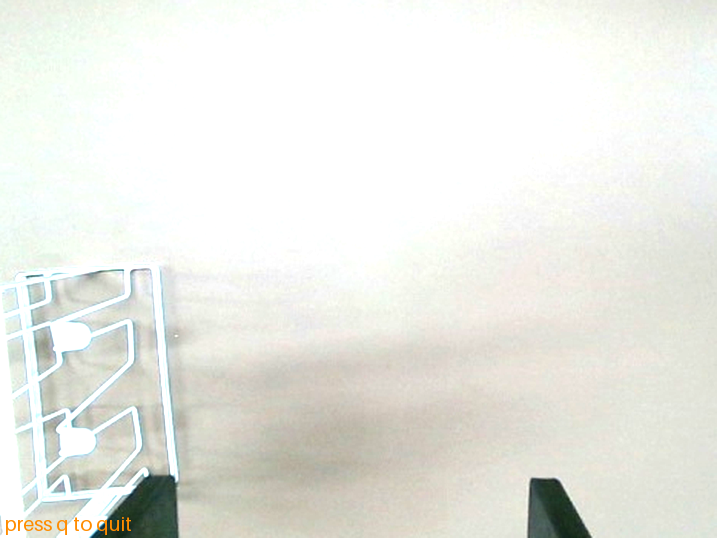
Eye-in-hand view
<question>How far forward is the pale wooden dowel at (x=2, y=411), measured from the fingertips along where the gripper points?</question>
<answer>25.0 centimetres</answer>
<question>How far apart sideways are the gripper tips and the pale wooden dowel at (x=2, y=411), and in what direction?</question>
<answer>26.8 centimetres left</answer>
